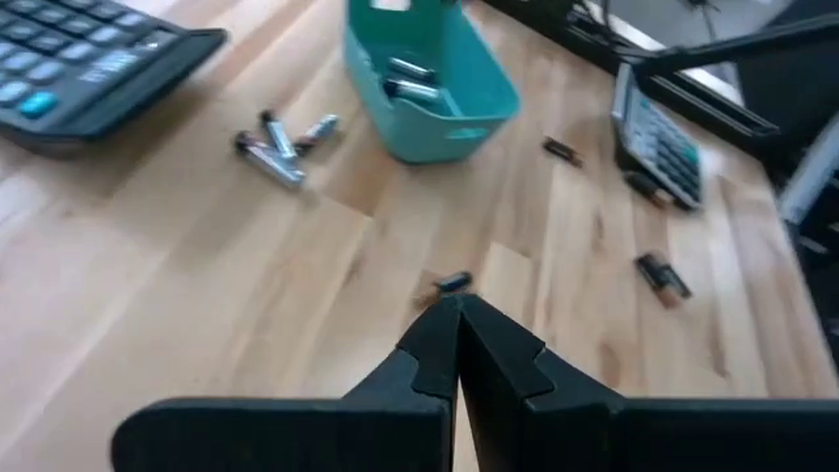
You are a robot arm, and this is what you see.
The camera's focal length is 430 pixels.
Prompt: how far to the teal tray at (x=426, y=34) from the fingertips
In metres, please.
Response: 0.341 m.

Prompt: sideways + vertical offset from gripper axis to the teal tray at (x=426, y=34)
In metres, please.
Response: 0.008 m left and 0.099 m up.

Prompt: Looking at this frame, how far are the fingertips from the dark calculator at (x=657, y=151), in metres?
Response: 0.417 m.

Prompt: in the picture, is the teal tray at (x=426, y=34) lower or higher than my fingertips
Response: Higher.

